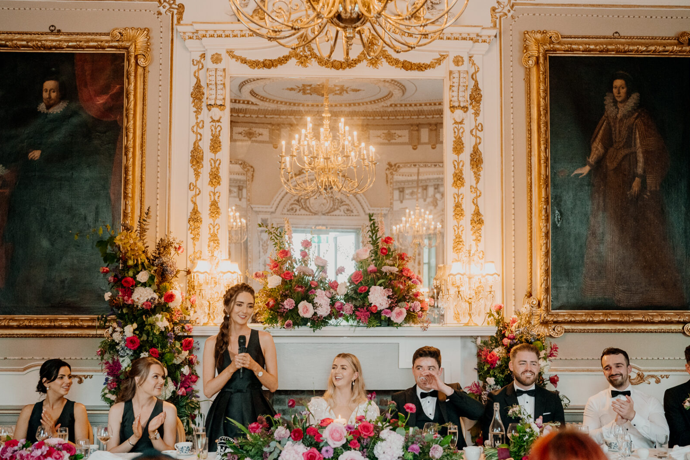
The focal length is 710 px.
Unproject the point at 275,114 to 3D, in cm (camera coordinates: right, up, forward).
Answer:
(-72, 119, 741)

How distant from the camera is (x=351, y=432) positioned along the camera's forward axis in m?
3.48

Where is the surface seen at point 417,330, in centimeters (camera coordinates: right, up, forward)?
(62, -86, 607)

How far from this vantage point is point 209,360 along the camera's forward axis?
5.25 metres

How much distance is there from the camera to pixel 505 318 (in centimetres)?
655

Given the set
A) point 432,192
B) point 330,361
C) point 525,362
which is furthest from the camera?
point 432,192

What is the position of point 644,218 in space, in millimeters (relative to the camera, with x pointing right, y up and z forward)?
(2759, 104, 6585)

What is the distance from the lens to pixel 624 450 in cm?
392

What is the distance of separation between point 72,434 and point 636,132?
214 inches

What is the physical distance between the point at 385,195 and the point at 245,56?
2487 millimetres

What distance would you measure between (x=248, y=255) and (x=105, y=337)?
1.98 meters

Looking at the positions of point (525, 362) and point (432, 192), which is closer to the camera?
point (525, 362)

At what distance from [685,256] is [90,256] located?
5.42m

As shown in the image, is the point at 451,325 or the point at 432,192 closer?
the point at 451,325

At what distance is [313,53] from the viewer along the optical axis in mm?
6606

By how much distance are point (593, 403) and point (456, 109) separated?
2868 millimetres

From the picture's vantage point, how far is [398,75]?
22.1ft

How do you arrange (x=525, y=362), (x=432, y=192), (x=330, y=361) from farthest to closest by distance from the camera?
(x=432, y=192)
(x=330, y=361)
(x=525, y=362)

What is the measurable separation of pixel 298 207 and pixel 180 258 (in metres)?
1.81

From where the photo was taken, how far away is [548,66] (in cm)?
669

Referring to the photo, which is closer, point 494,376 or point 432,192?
point 494,376

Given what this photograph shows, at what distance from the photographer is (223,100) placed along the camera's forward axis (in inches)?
261

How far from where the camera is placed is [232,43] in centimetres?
662
